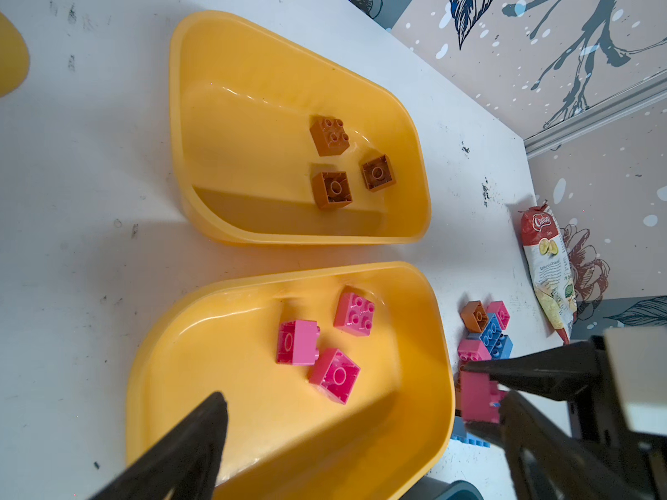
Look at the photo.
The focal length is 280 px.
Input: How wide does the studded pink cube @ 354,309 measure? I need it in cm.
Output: 3.6 cm.
